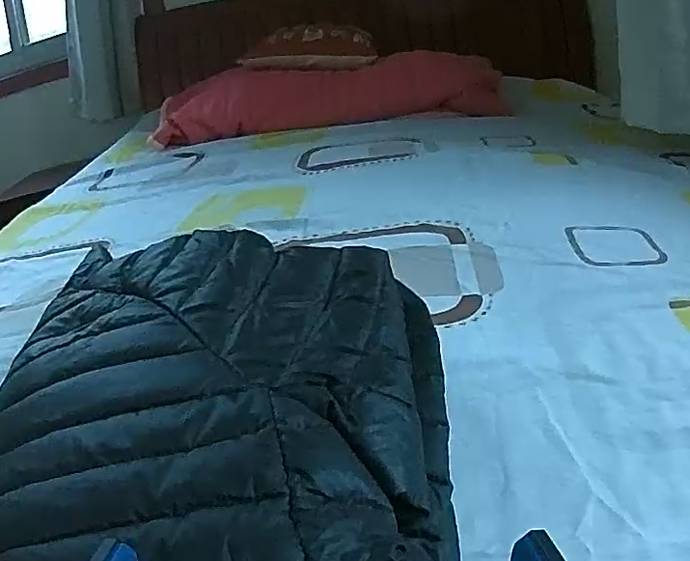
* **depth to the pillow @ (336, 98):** 54.4 inches
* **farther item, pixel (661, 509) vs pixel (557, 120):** pixel (557, 120)
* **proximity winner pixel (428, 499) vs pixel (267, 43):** pixel (428, 499)
